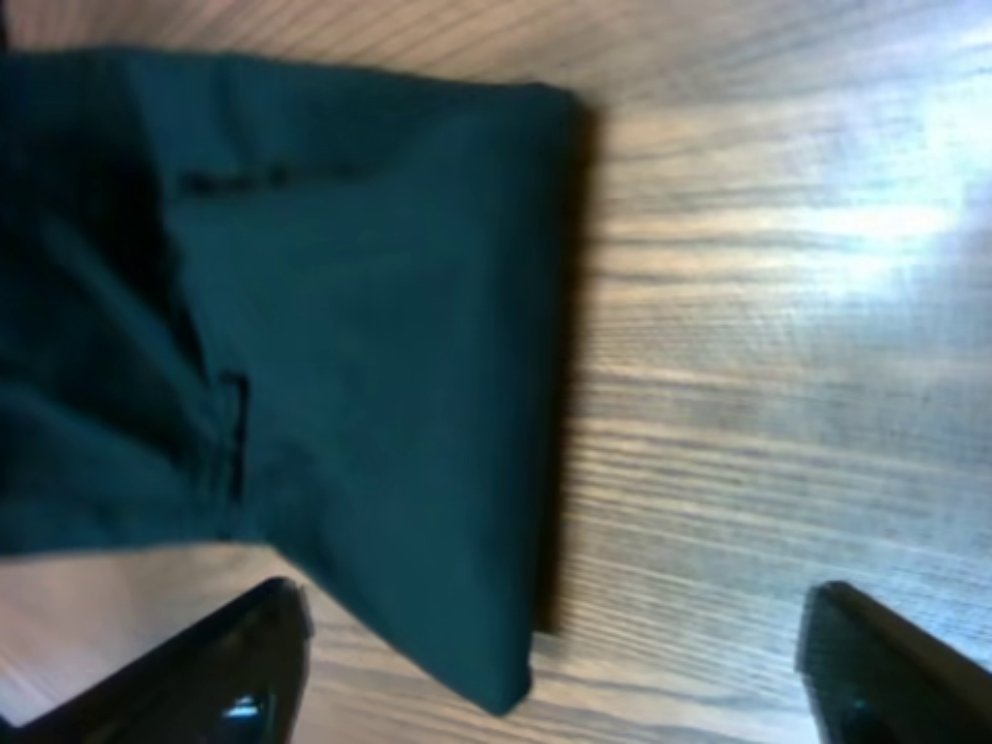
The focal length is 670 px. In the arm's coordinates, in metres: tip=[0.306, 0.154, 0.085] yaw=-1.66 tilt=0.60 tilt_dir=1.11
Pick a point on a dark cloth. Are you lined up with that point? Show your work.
Dark cloth: pixel (236, 244)
Where the gripper would land, going straight down: (752, 438)
Gap right in the picture ≈ -0.200 m
Gap up in the picture ≈ 0.045 m
Picture right, in the arm's axes = (cos(yaw), sin(yaw)) = (cos(-1.66), sin(-1.66)) = (-0.089, -0.996)
Picture up, in the arm's axes = (-sin(yaw), cos(yaw)) = (0.996, -0.089)
Move = gap right * picture right + gap up * picture up = -0.200 * (-0.089, -0.996) + 0.045 * (0.996, -0.089) = (0.063, 0.195) m
Goal = tip + move = (0.306, 0.154) + (0.063, 0.195) = (0.369, 0.349) m
Distance to move = sqrt(0.063^2 + 0.195^2) = 0.205 m
Lined up (within 0.02 m)? 0.205 >= 0.02, so no
